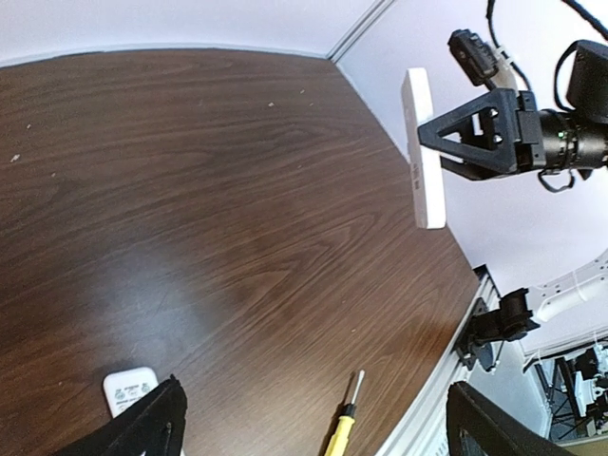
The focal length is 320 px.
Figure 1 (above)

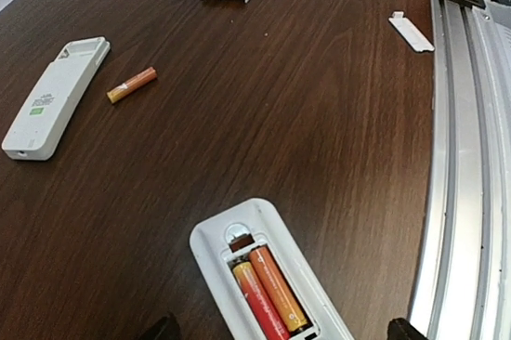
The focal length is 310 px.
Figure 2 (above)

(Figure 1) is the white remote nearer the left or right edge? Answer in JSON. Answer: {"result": "left"}
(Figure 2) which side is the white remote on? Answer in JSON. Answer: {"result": "left"}
